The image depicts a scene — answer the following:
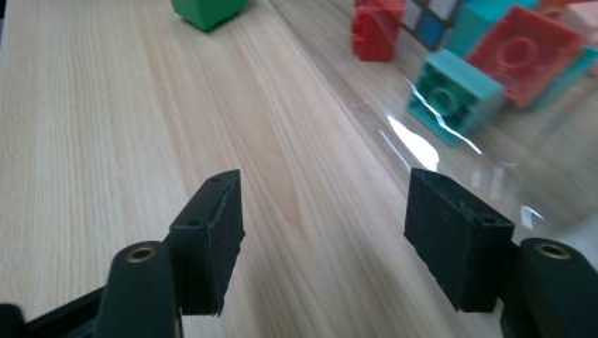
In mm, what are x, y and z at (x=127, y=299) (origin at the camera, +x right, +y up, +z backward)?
(-29, -22, -51)

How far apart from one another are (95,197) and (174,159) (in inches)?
1.44

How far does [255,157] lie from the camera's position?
5.69 inches

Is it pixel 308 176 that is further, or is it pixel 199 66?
pixel 199 66

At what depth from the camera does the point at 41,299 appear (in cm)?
11.1

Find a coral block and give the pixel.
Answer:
[526, 54]

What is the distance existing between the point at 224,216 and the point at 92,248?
8.0 cm

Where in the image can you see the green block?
(208, 11)

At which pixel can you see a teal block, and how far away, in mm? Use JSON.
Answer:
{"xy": [452, 99], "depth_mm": 136}

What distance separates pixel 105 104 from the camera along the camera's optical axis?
16.4 cm

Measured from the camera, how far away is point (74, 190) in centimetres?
13.5

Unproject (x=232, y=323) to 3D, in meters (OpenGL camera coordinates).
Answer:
(-0.023, -0.053, -0.106)

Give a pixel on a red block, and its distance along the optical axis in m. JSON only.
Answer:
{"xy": [374, 27], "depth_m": 0.163}

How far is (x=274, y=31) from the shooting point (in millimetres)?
199

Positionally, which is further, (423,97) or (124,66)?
(124,66)

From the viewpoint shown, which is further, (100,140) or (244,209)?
(100,140)

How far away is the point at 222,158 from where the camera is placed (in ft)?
0.472

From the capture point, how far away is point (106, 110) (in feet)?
0.530

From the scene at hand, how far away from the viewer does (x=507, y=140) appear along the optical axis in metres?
0.149

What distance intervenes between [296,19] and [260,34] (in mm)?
29

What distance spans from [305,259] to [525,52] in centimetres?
13.6
